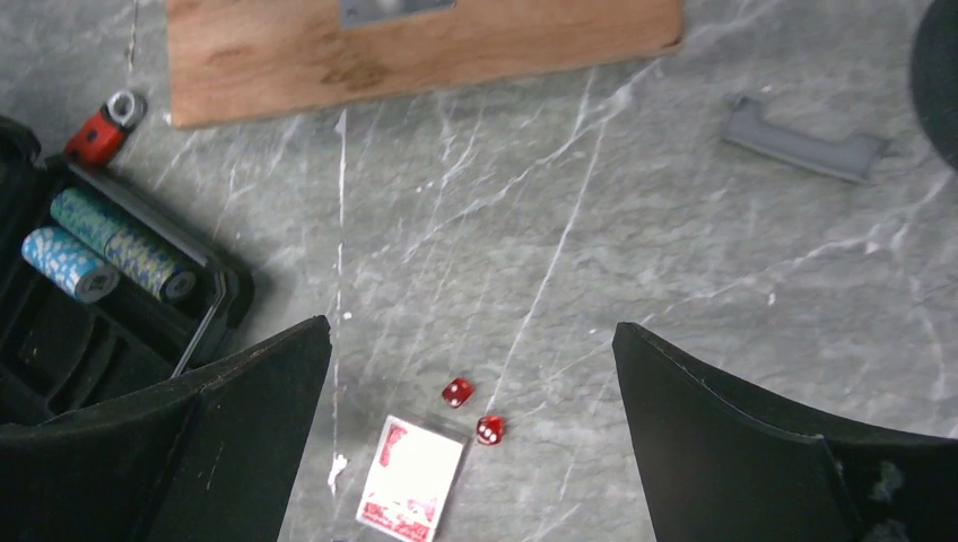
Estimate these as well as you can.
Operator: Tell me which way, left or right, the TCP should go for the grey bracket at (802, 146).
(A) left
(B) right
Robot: (B) right
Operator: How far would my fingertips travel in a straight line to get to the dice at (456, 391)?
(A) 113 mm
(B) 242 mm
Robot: (B) 242 mm
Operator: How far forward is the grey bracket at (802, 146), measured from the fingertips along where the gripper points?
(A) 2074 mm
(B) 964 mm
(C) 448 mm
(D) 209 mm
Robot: (D) 209 mm
